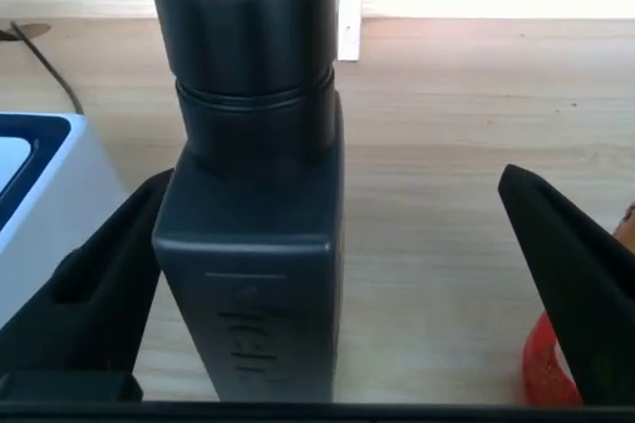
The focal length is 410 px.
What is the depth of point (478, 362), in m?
0.152
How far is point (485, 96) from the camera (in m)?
0.278
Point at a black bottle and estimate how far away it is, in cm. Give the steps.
Position in the image: (249, 222)
Opposite edges: (169, 186), (341, 185)
Apparent span = √((341 − 169)² + (186 − 185)²) = 172 px
True span ≈ 3.2 cm
Depth = focal length × true span ÷ apparent span = 410 × 3.2 ÷ 172 = 7.6 cm
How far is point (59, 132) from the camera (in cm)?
15.7
